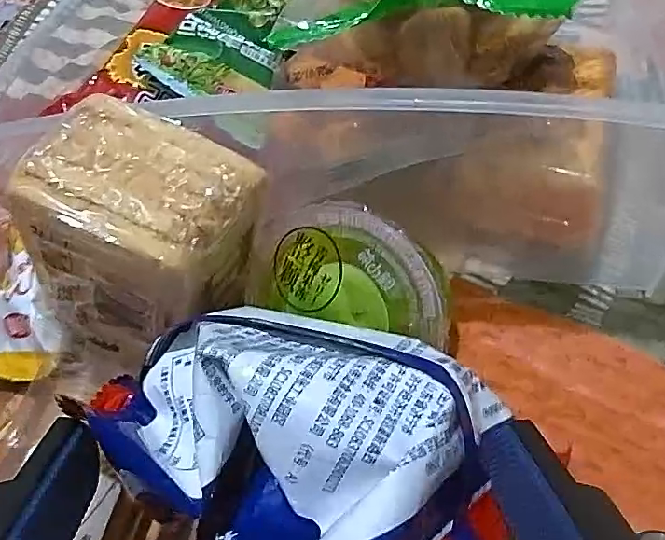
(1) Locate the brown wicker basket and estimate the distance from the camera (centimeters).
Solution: No brown wicker basket in view
(2) What's the z-distance of the crumpled blue-and-white snack bag at [318, 456] from the camera?
Solution: 8.6 centimetres
(3) Give me the range from the camera to the spot at pixel [405, 434].
Solution: 8.7 centimetres
